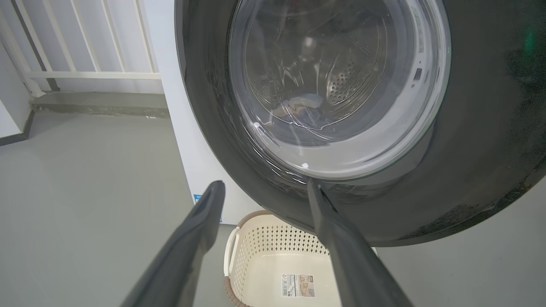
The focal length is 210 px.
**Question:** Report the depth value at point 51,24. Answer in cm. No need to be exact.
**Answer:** about 91 centimetres

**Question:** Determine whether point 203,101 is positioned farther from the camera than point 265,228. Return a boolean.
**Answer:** false

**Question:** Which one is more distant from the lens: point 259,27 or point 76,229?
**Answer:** point 76,229

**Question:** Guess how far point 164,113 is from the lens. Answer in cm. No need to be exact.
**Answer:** about 112 centimetres

